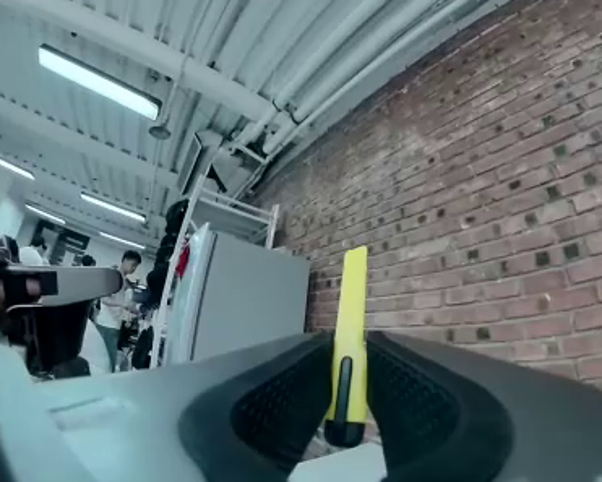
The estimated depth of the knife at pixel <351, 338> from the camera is 0.4 feet.
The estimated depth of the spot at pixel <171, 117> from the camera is 7.6 feet.
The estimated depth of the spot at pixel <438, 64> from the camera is 3.0 feet.
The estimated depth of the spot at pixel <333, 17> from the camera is 4.0 feet.
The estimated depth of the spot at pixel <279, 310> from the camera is 3.7 feet.
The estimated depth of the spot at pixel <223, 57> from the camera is 5.3 feet.
